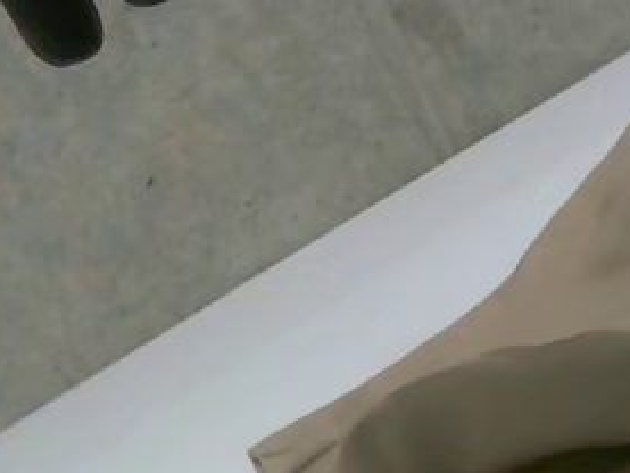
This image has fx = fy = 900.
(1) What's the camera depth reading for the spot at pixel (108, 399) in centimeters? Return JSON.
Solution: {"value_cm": 59.6}
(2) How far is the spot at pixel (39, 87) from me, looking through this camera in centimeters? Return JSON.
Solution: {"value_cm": 63.8}
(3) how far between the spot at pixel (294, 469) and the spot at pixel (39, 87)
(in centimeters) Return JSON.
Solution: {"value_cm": 39.4}
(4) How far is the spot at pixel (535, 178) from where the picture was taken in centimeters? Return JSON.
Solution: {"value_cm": 53.3}
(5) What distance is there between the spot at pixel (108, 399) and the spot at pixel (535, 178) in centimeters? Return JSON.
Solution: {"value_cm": 31.0}
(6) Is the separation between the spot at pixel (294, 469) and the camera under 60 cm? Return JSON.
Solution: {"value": true}
